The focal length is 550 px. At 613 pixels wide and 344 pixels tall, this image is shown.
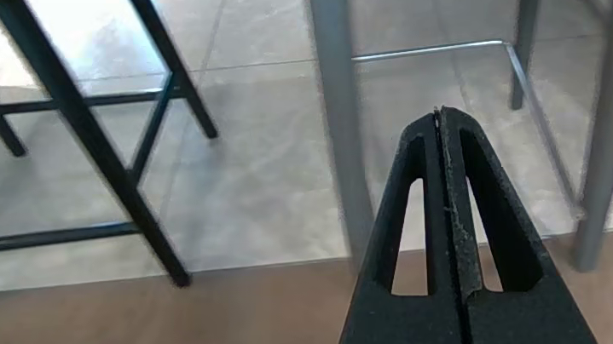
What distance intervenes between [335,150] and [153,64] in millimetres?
976

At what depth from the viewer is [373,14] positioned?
1570 mm

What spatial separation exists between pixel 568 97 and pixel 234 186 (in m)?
0.77

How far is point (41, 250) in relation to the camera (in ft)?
3.59

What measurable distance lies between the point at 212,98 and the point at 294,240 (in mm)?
509

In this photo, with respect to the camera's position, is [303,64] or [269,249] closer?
[269,249]

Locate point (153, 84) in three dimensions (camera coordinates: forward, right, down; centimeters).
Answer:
(145.2, -37.7, -22.2)

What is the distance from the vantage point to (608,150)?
683 millimetres

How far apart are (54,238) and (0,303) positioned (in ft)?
0.66

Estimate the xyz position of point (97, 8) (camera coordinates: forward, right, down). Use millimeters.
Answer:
(1806, -637, -513)

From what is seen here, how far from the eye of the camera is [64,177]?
123.3cm

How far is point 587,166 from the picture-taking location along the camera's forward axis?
72.9 cm

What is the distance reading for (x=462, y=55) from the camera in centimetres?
136.1

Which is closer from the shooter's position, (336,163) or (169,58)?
(336,163)

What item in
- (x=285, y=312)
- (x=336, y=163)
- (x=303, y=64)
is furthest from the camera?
(x=303, y=64)

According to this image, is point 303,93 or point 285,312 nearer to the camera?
point 285,312

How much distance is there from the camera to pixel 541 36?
1.38m

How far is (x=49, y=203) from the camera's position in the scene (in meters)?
1.18

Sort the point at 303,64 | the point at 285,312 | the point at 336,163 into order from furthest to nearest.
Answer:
the point at 303,64 → the point at 285,312 → the point at 336,163

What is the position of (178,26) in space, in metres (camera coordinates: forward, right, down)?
(1.654, -0.362, -0.423)

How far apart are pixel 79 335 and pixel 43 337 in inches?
2.28

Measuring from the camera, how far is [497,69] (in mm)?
1297

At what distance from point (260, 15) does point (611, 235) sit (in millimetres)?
1148
